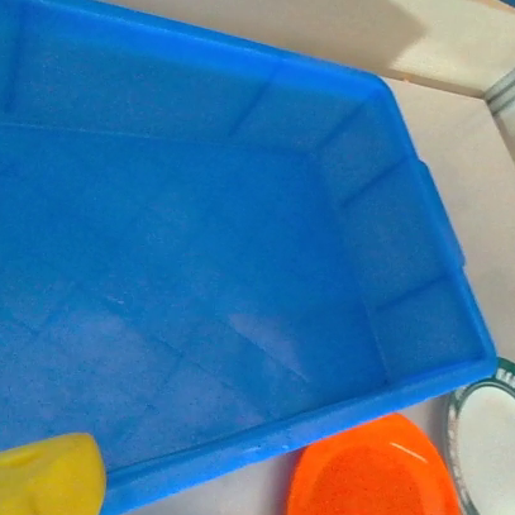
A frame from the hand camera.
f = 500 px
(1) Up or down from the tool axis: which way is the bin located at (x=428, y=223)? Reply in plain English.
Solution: For pointing at the bin located at (x=428, y=223), the required vertical shift in the end effector's frame is down.
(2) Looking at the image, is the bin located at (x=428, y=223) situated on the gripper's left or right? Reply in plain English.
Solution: The bin located at (x=428, y=223) is positioned to the gripper's right.
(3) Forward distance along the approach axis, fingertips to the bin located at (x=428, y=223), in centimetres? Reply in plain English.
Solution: Projected onto the approach axis, the distance from the fingertips to the bin located at (x=428, y=223) comes to 27.4 cm.
